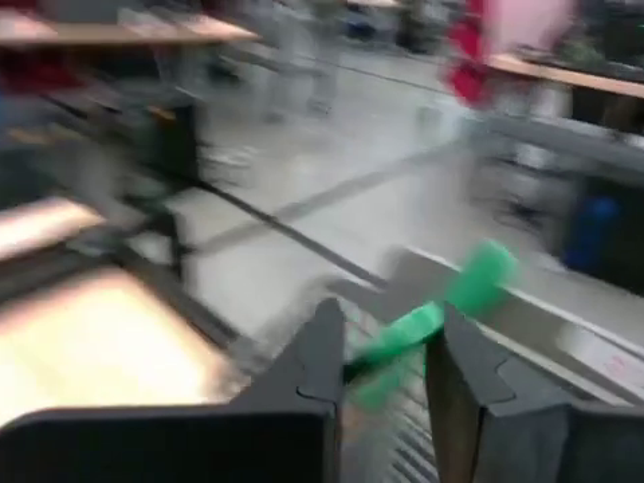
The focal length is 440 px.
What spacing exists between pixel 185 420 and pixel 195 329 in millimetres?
383

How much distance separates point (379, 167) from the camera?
109.87 inches

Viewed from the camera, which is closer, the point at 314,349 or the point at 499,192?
the point at 314,349

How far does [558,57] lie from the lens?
2155 millimetres

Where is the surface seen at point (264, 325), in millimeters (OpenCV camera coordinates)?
(-199, 296, 1533)

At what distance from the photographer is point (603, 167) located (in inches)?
72.10

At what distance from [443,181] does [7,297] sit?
2558mm

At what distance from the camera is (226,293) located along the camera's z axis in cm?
166.1

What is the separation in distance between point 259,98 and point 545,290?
2.86 meters

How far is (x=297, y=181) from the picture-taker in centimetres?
250.4

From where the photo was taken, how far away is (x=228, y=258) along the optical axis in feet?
6.07

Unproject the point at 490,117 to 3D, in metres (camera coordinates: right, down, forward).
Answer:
(0.949, -0.698, 2.384)

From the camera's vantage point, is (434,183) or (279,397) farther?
(434,183)

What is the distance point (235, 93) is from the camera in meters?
3.81

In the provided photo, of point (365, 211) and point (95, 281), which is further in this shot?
point (365, 211)

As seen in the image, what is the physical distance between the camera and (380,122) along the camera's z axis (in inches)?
139.42

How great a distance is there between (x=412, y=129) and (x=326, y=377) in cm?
362.6

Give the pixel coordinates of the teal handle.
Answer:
(380, 352)
